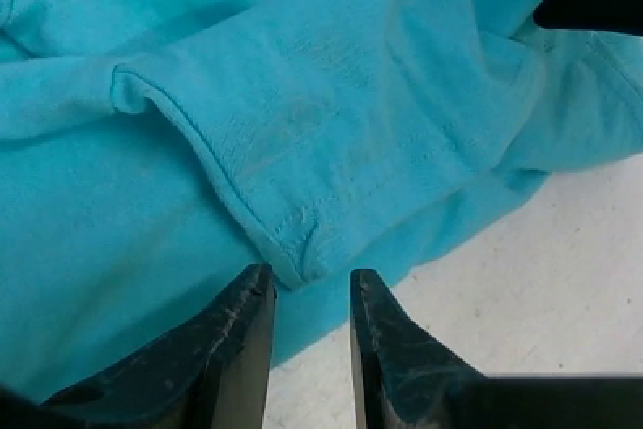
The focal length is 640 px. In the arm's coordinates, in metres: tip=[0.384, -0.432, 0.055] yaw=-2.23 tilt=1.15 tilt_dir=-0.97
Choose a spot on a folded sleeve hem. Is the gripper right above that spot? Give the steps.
Folded sleeve hem: pixel (289, 240)
Going straight down, the gripper lands at: (282, 284)
Error right in the image: about 0.000 m
Error up in the image: about 0.011 m
Image right, in the arm's axes = (cos(yaw), sin(yaw)) = (cos(-2.23), sin(-2.23)) = (-0.612, -0.790)
Image up, in the arm's axes = (-sin(yaw), cos(yaw)) = (0.790, -0.612)
Move = error right * image right + error up * image up = 0.000 * (-0.612, -0.790) + 0.011 * (0.790, -0.612) = (0.009, -0.007) m
Target = tip + move = (0.384, -0.432) + (0.009, -0.007) = (0.393, -0.439) m
Length of the move = sqrt(0.009^2 + (-0.007)^2) = 0.011 m
Lined up (within 0.02 m)? 0.011 < 0.02, so yes
